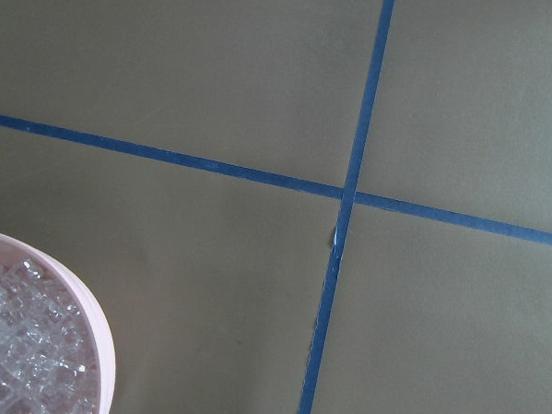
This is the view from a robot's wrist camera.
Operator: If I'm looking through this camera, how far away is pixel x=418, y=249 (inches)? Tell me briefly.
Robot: Pixel x=418, y=249 sits 14in from the camera.
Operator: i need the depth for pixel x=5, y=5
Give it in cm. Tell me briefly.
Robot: Measured from the camera, pixel x=5, y=5 is 40cm away.
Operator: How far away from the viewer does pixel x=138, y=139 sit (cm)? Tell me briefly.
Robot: Measured from the camera, pixel x=138, y=139 is 38cm away.
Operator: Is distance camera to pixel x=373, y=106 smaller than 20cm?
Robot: no
